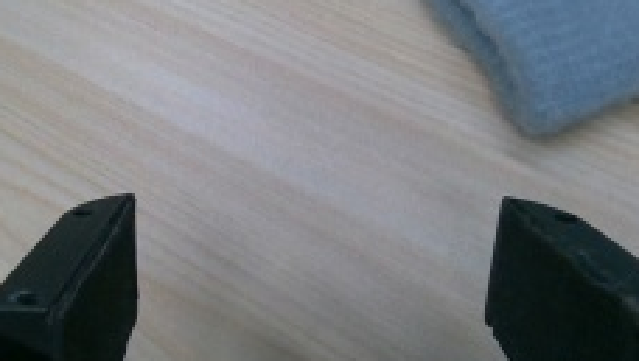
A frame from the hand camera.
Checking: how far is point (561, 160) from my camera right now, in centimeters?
around 13.8 cm
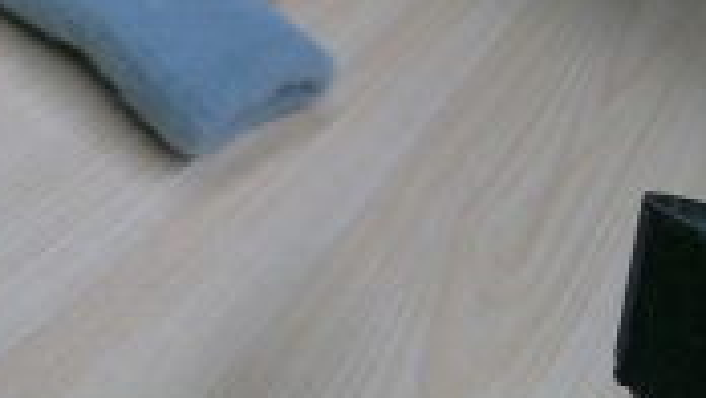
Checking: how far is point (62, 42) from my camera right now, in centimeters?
around 19.3 cm
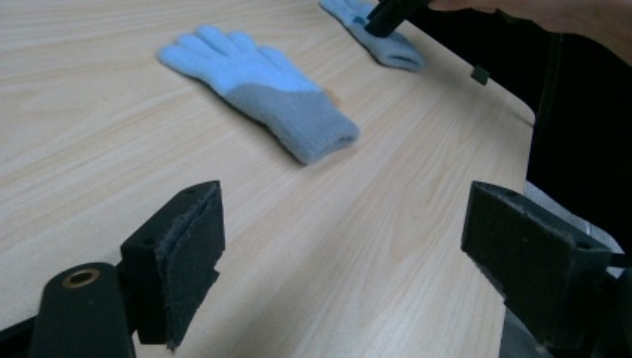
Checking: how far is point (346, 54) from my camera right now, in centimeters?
around 30.4 cm
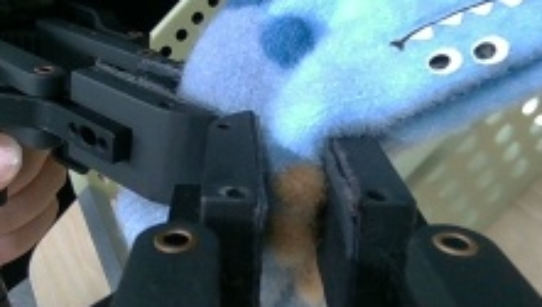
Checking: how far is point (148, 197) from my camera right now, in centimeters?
around 12.6 cm
